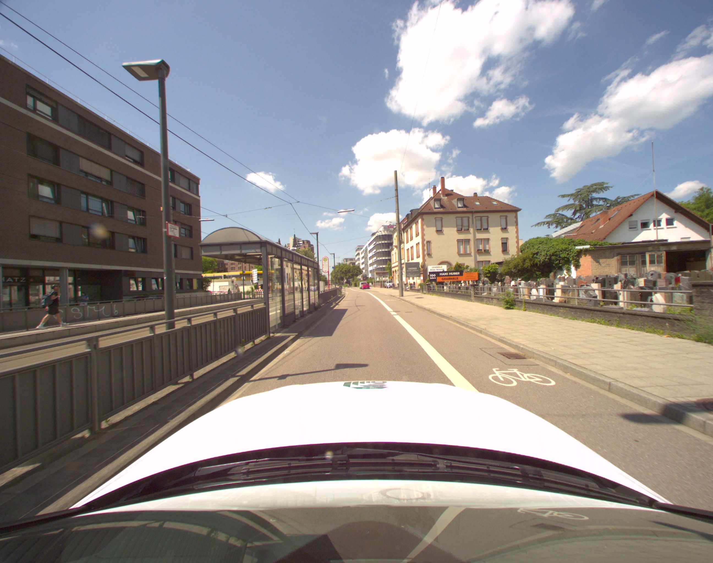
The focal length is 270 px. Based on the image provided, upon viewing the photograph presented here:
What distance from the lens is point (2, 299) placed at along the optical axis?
17.3 meters

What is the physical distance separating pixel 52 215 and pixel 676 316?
3365cm

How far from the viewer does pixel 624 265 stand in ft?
67.9

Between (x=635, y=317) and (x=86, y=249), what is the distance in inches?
1337

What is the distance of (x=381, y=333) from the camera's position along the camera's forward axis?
26.7 ft

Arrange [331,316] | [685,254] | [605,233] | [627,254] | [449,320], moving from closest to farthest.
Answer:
1. [449,320]
2. [331,316]
3. [627,254]
4. [685,254]
5. [605,233]

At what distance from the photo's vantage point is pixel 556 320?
27.1 ft

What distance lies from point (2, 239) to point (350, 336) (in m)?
25.2

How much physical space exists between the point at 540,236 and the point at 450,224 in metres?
14.1

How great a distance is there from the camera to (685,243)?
1951 centimetres

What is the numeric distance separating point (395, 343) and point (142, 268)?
1262 inches

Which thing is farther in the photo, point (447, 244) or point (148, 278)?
point (447, 244)

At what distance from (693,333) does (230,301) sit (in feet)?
96.0

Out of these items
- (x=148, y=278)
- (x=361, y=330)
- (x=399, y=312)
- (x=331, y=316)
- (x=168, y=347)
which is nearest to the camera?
(x=168, y=347)

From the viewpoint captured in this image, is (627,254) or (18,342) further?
(627,254)

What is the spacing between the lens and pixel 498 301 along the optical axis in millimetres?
12795

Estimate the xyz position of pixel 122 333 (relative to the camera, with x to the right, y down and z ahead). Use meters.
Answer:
(-2.61, 0.57, 2.91)

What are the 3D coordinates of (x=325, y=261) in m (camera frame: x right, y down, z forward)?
(-3.17, -1.59, 23.17)

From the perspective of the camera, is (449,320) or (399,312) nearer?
(449,320)

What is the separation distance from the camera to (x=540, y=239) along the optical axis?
26.0 metres

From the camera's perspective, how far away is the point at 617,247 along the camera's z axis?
68.3ft

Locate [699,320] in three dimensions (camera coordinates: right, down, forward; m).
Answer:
(6.31, 0.75, 4.99)

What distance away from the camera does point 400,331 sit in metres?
8.30
